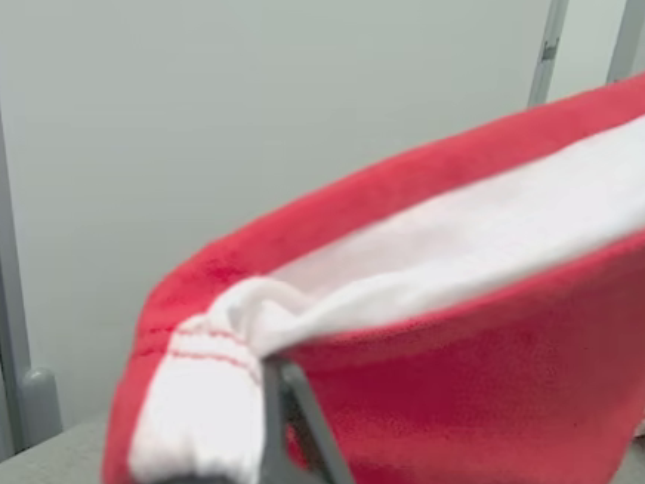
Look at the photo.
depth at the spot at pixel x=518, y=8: 45.7 in
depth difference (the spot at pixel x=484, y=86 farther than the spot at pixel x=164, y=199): 15.5 in
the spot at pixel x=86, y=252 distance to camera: 27.8 in
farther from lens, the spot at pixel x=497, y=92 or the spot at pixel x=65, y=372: the spot at pixel x=497, y=92
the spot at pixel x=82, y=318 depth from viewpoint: 28.9 in
